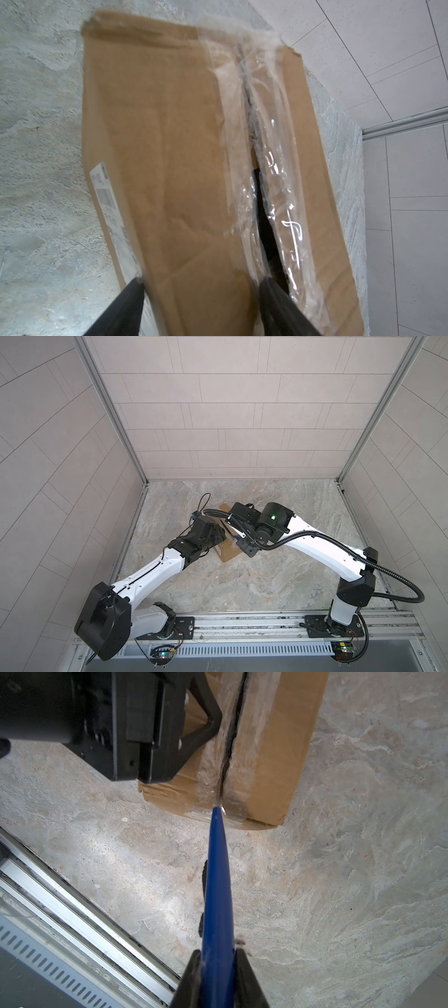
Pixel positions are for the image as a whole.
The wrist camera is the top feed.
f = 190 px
Measured sideways from the fingers, the position of the dark slit at (261, 209) is 31 mm to the right.
In this camera frame, the fingers aim at the dark slit at (261, 209) once they move up.
The dark slit at (261, 209) lies ahead of the gripper tips, along the gripper axis, by 15 mm.
